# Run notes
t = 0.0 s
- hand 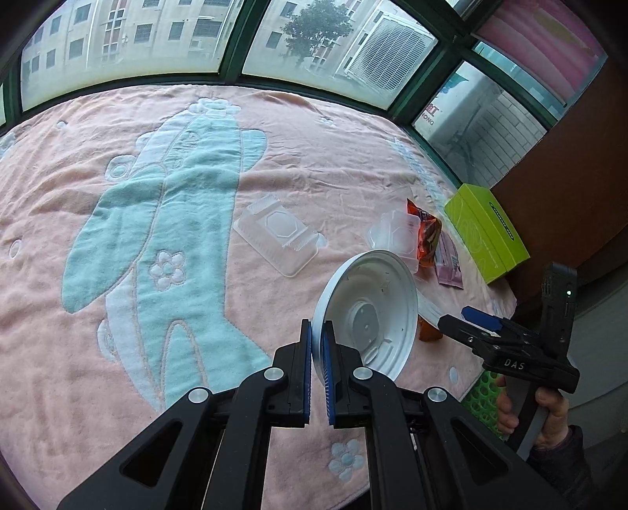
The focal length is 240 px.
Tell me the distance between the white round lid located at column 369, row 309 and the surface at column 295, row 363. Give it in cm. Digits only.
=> 8.2
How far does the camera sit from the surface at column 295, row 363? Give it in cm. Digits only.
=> 8.5
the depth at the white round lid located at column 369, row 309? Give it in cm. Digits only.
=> 15.3
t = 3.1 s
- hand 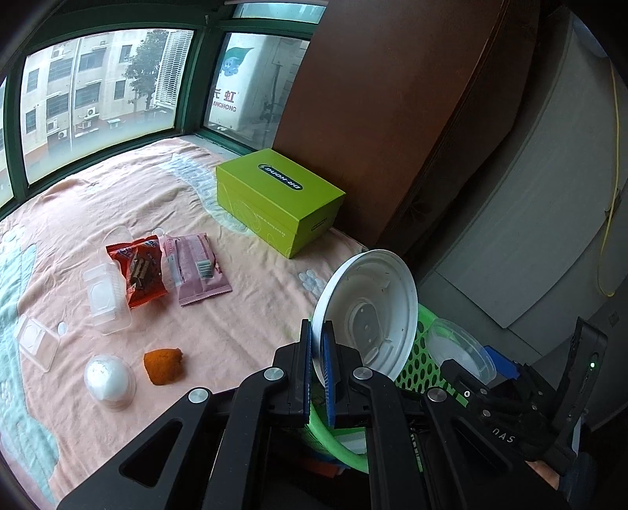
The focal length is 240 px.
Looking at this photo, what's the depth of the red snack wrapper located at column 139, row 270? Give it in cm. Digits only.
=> 24.5
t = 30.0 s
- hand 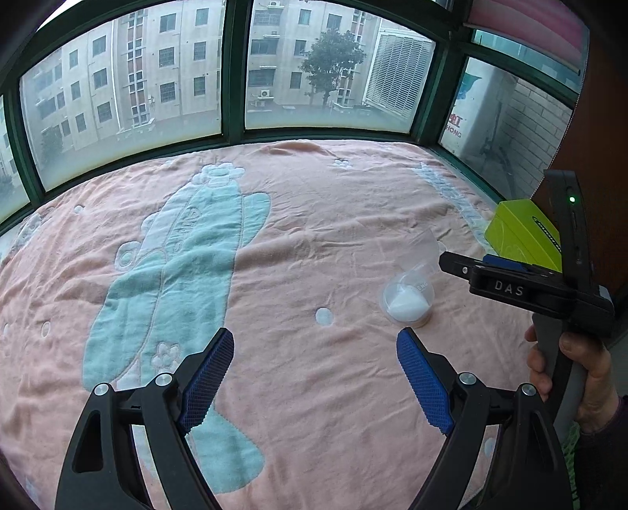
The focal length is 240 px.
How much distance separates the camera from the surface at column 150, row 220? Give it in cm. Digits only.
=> 30.9
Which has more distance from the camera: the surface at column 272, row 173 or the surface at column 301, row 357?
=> surface at column 272, row 173
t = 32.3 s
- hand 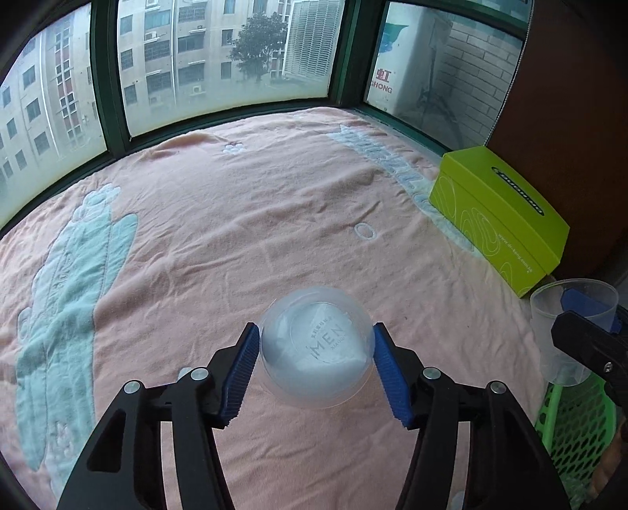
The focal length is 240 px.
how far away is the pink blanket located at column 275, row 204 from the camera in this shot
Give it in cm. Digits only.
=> 27.7
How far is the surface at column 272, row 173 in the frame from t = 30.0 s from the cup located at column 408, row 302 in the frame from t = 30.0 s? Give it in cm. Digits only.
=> 32.7
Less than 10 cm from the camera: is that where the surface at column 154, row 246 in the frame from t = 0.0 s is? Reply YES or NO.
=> NO.
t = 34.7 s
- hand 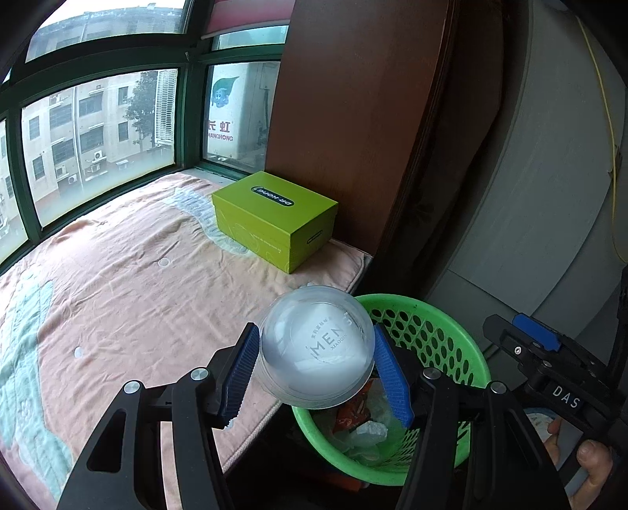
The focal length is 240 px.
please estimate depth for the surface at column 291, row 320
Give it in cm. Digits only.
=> 12.9
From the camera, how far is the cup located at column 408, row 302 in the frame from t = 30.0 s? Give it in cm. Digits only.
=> 26.0
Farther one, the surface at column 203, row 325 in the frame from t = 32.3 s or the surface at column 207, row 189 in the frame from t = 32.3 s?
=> surface at column 207, row 189 in the frame from t = 32.3 s
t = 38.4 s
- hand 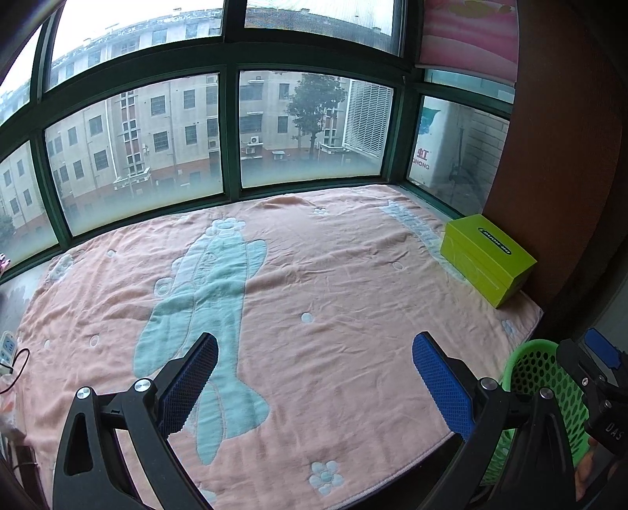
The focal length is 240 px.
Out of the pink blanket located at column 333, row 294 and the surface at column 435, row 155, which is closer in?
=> pink blanket located at column 333, row 294
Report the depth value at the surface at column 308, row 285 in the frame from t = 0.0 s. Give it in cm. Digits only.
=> 24.3
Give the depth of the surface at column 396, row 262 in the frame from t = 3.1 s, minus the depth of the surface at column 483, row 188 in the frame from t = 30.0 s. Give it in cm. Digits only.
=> -39.8
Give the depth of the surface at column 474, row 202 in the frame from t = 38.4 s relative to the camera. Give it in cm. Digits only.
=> 105.0
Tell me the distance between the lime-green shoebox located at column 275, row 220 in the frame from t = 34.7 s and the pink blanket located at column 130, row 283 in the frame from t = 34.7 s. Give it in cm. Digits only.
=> 28.1
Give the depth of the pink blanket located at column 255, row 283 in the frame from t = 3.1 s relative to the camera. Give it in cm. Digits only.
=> 35.1
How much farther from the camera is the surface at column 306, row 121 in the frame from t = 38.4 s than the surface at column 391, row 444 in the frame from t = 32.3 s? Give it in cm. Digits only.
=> 52.2
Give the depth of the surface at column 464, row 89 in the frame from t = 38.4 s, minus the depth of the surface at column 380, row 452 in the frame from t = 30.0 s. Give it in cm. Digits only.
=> 34.4
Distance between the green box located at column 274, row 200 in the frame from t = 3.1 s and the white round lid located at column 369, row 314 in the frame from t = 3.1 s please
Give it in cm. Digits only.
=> 25.8
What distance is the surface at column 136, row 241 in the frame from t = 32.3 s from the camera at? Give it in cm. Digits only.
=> 22.4
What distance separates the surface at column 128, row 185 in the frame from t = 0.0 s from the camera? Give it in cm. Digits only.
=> 20.4
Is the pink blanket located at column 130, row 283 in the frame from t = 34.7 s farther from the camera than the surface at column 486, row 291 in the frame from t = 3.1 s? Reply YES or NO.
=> NO.
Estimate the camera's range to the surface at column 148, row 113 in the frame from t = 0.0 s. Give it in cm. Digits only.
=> 27.7
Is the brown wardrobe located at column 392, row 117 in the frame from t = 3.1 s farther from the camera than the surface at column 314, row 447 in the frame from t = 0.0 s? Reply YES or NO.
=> YES.
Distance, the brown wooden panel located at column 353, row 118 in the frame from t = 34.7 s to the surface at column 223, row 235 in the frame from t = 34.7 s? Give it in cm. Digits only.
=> 34.4
